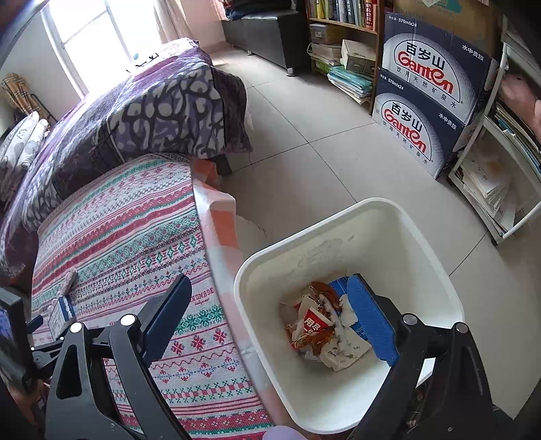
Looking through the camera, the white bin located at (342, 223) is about twenty-four centimetres away.
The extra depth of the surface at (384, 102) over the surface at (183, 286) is forty-eight centimetres.
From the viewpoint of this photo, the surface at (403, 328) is six centimetres away.
